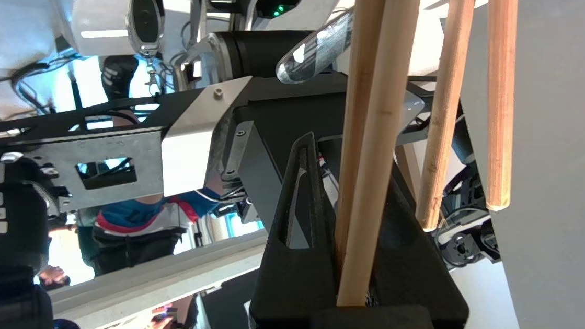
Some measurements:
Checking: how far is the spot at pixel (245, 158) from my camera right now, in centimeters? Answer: 41.9 centimeters
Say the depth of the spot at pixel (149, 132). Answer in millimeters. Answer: 323 millimeters
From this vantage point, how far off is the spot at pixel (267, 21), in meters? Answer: 0.728 meters
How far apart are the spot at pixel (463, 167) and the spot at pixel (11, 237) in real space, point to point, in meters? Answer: 0.607 meters
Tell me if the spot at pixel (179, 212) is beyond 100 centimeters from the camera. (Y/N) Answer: Y
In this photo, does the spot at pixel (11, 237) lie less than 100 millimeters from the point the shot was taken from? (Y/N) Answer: N
